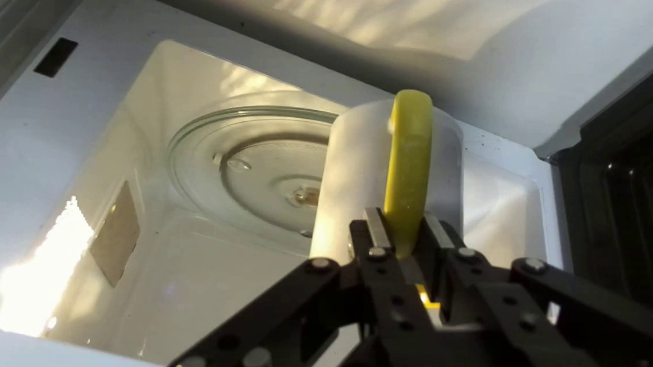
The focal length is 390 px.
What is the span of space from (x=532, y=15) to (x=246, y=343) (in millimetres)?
240

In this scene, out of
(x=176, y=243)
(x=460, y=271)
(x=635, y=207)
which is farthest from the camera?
(x=176, y=243)

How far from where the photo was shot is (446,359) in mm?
77

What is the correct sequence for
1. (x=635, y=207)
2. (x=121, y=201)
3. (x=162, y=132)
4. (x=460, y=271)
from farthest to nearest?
(x=162, y=132) → (x=121, y=201) → (x=635, y=207) → (x=460, y=271)

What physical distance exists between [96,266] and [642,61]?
0.368 meters

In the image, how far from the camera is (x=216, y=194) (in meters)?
0.389

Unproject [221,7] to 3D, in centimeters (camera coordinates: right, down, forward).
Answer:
(-7.0, -11.8, 26.4)

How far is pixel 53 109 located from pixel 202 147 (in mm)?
130

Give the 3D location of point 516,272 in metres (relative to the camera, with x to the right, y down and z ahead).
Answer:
(0.057, 0.027, 0.119)

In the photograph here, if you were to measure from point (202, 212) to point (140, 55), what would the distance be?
225 mm

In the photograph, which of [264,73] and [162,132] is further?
[162,132]

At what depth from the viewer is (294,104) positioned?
0.265 meters

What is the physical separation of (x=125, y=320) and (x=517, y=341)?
0.416m

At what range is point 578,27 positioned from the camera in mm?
233

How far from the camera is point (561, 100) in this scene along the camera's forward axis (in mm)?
279

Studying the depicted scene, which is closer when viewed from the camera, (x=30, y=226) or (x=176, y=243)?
(x=30, y=226)

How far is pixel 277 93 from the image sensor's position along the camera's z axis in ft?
0.858

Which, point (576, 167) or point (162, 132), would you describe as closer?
point (576, 167)

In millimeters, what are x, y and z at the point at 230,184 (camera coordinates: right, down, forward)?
(-90, 1, 371)

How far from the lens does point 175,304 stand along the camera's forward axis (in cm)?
42.8

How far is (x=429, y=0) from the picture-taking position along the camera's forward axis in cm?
23.5

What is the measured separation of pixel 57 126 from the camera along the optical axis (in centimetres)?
19.5

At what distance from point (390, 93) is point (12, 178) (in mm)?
222
